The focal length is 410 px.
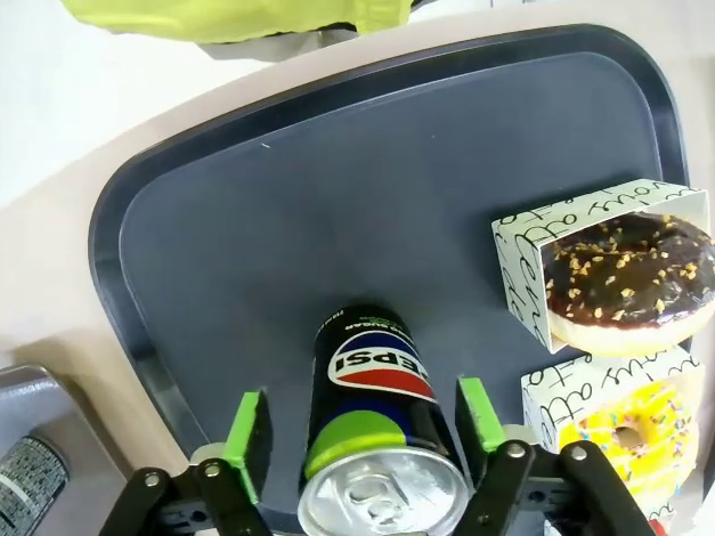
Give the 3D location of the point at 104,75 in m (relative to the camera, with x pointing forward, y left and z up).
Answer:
(0.735, 0.567, 0.439)

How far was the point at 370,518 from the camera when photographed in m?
0.096

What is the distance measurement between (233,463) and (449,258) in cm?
14.6

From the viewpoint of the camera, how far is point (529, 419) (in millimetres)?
222

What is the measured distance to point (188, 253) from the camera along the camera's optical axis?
7.81 inches

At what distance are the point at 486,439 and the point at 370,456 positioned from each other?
1.23 inches

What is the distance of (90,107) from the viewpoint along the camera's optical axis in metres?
0.755

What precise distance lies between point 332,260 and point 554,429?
14.3 cm

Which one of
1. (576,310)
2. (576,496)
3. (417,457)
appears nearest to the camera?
(576,496)

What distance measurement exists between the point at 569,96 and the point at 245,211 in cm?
17.6

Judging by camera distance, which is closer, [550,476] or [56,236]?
[550,476]

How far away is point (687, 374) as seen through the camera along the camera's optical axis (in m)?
0.176

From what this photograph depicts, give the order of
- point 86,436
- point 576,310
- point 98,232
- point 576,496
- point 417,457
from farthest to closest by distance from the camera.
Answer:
point 86,436 > point 98,232 > point 576,310 > point 417,457 > point 576,496

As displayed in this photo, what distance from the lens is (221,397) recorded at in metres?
0.222

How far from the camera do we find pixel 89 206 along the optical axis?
19.2 centimetres

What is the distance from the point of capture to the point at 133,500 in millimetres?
79

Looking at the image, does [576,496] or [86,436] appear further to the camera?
[86,436]

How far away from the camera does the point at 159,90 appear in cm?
75.9

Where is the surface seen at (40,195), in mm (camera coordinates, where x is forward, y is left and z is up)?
(187, 184, 45)

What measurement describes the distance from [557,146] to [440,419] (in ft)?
0.495

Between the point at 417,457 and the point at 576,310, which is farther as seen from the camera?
the point at 576,310

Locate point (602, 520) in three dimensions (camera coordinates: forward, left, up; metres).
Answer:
(0.067, -0.054, -0.055)

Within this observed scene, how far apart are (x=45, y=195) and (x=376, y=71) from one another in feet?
0.638
